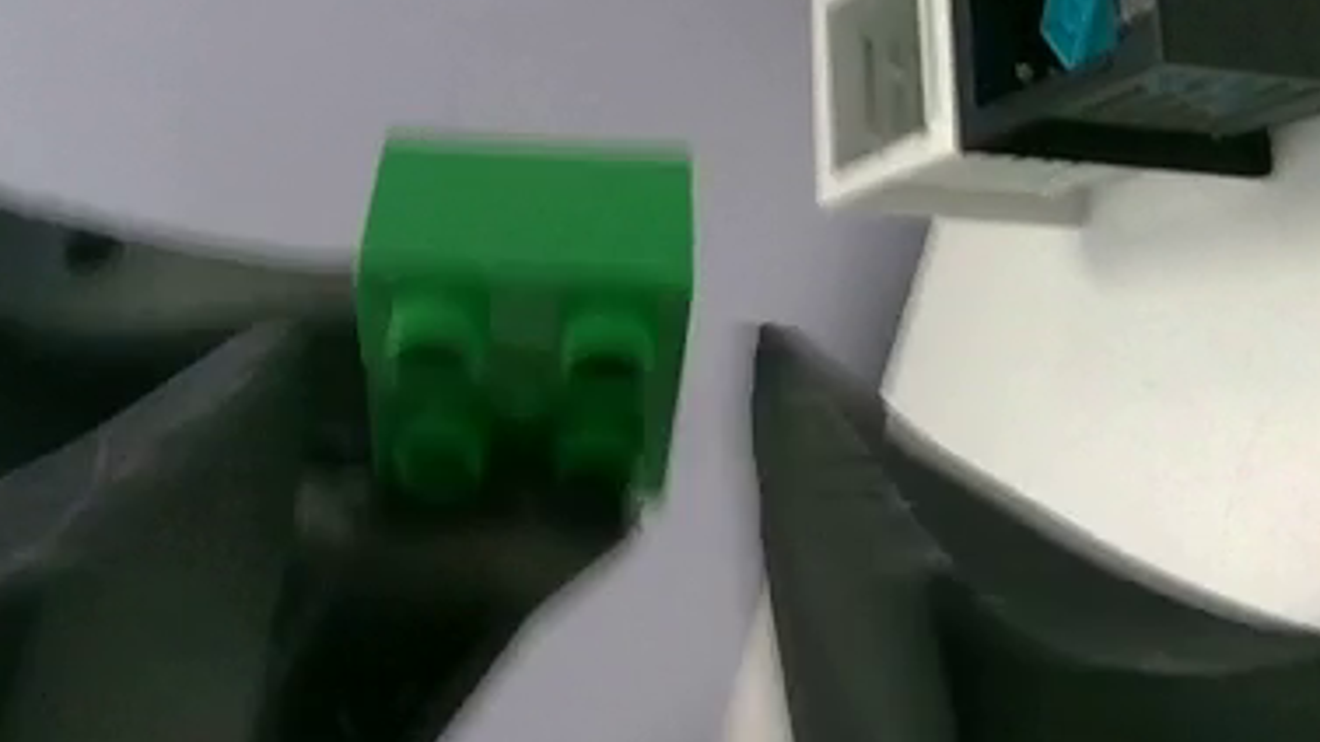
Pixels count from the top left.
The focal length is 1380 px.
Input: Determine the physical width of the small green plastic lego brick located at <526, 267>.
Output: 3.1 centimeters.
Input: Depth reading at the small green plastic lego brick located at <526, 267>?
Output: 12.9 centimeters.
